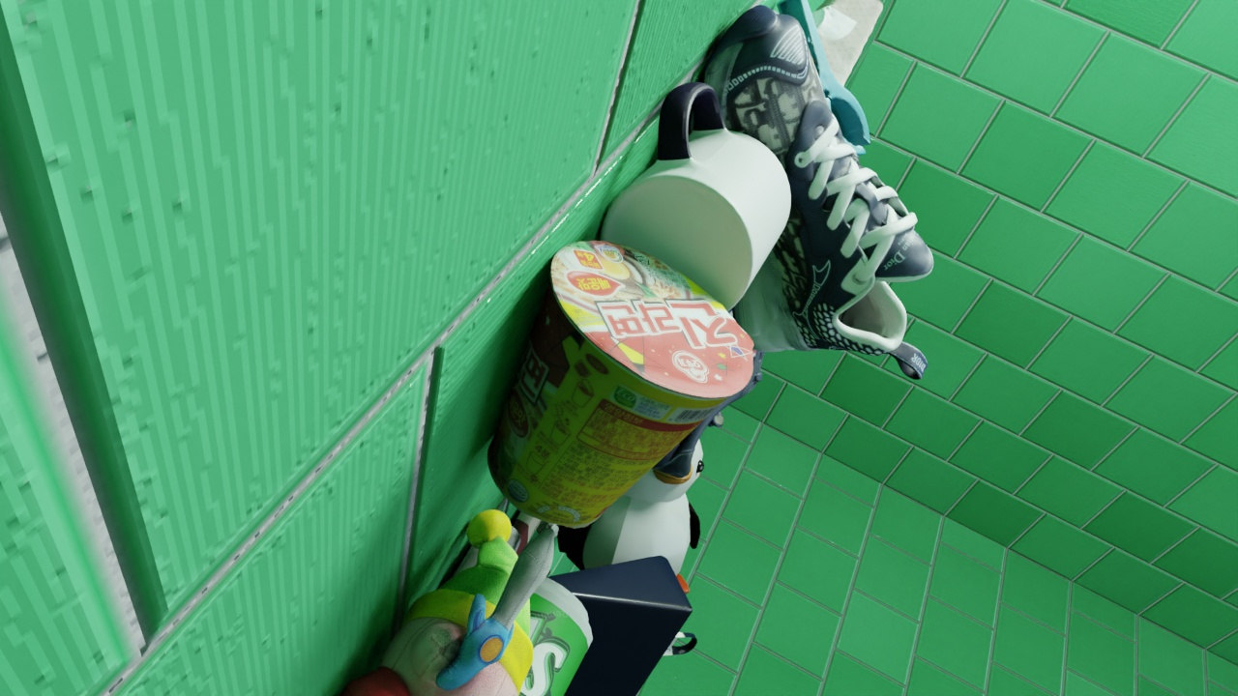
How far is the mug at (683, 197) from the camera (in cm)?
46.6
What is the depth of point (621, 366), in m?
0.36
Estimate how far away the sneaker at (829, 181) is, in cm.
55.5
